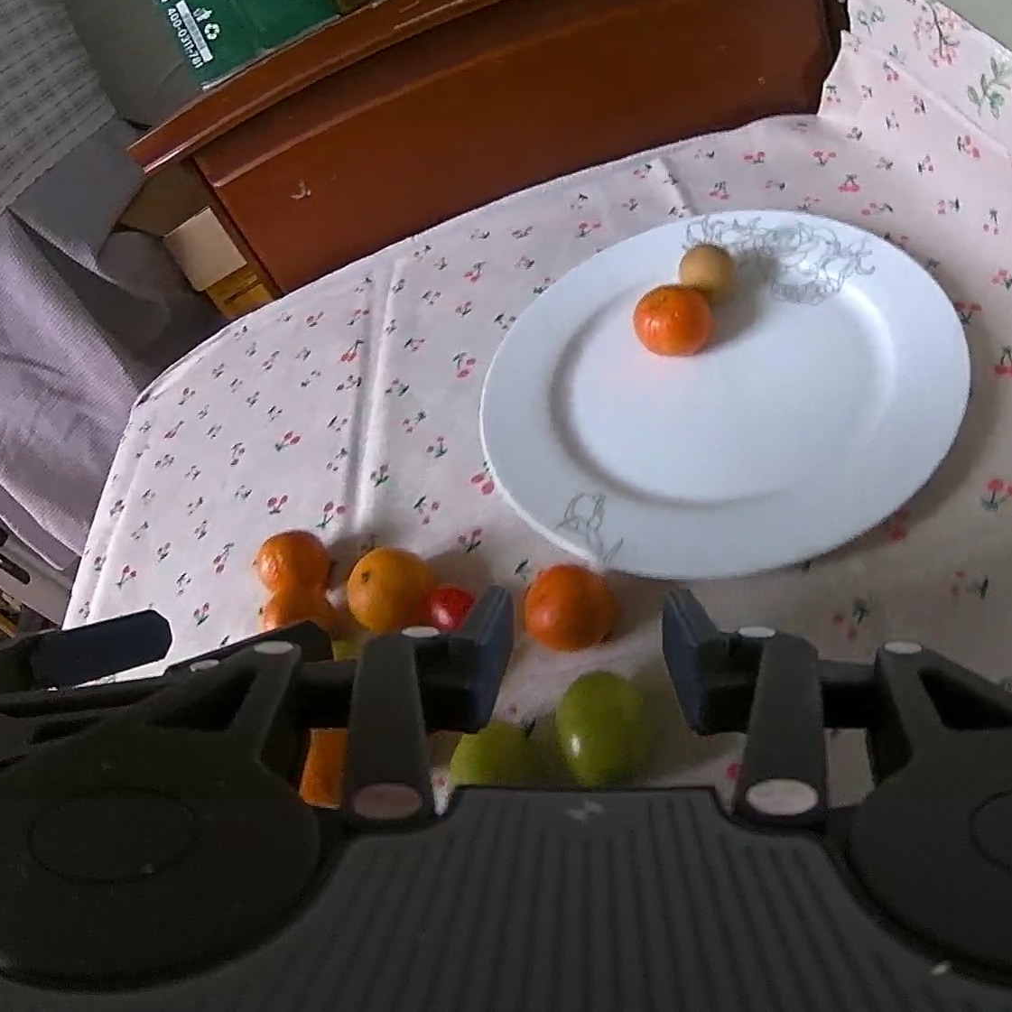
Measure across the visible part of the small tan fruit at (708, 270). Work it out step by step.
Real span: about 2.6 cm
Edge pixels: (682, 255), (733, 284)
Span in pixels = sqrt((733 - 682)^2 + (284 - 255)^2) = 59 px
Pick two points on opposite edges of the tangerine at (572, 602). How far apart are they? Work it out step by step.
Real span: about 2.8 cm
Edge pixels: (569, 652), (576, 565)
Span in pixels = sqrt((576 - 569)^2 + (652 - 565)^2) = 87 px
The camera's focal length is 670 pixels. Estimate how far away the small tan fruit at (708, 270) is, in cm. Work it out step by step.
Distance = focal length * real span / span in pixels = 670 * 2.6 / 59 = 29.5 cm
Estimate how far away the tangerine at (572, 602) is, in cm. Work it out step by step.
Distance = focal length * real span / span in pixels = 670 * 2.8 / 87 = 21.6 cm
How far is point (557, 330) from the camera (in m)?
0.31
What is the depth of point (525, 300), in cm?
35.3
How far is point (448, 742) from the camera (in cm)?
20.5
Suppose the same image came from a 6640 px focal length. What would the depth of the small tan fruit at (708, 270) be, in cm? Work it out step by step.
Distance = focal length * real span / span in pixels = 6640 * 2.6 / 59 = 292.6 cm
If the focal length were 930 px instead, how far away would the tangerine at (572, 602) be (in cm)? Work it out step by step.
Distance = focal length * real span / span in pixels = 930 * 2.8 / 87 = 29.9 cm
